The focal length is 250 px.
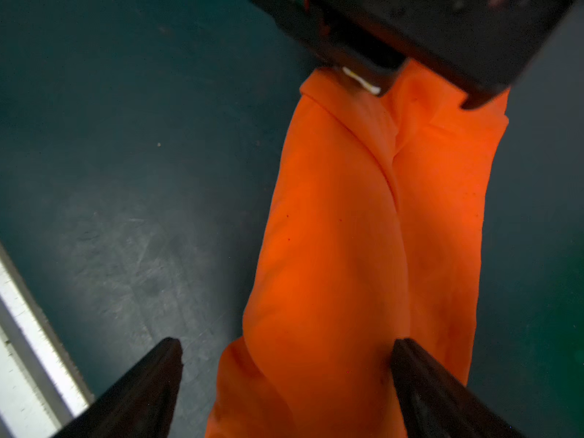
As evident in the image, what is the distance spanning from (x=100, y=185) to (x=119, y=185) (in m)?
0.012

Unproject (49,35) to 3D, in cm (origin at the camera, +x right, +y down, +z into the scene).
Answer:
(-16.9, -11.9, 15.8)

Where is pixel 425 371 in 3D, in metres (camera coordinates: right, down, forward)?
(0.041, 0.044, 0.078)

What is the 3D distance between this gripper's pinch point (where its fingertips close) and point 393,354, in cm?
4.4

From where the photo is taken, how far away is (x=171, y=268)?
0.171 meters

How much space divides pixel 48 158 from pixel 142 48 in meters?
0.098

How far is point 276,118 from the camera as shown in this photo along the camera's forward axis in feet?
0.647

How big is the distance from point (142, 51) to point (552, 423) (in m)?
0.468

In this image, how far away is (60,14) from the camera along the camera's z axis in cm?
16.0

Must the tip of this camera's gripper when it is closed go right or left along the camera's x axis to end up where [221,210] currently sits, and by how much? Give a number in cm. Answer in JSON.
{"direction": "left", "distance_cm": 4.8}

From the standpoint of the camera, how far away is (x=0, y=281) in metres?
0.146

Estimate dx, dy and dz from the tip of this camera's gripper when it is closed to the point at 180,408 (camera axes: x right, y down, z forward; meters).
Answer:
(-0.072, 0.073, 0.072)

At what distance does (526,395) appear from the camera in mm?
244

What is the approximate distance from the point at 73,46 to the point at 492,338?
0.407m

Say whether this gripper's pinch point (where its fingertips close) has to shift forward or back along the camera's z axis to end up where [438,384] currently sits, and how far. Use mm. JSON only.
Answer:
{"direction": "back", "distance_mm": 22}

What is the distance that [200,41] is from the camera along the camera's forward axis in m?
0.185

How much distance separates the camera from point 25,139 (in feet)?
0.498

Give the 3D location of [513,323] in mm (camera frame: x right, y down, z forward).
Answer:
(208, 92, 246)

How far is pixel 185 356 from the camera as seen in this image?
0.557 feet

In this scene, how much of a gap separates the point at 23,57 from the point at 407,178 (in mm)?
287

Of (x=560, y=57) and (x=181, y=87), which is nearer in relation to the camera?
(x=181, y=87)

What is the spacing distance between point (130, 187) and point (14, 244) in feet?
0.256

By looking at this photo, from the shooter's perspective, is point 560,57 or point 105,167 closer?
point 105,167

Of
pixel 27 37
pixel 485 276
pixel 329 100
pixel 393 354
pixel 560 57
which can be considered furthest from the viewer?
pixel 560 57

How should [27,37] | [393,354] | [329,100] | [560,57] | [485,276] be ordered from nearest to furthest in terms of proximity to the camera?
[393,354]
[329,100]
[27,37]
[485,276]
[560,57]

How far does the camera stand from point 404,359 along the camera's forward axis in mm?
88

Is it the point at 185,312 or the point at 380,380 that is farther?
the point at 185,312
